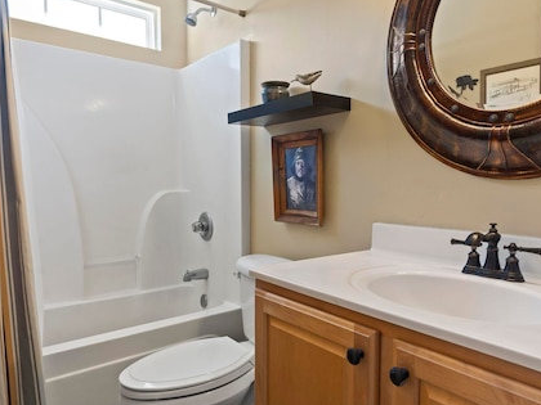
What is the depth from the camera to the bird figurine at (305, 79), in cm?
166.6
